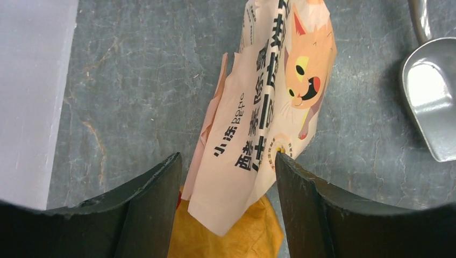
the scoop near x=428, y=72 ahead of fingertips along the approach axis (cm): 16.0
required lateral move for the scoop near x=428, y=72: right
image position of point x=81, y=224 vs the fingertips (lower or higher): lower
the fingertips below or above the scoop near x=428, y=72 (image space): below
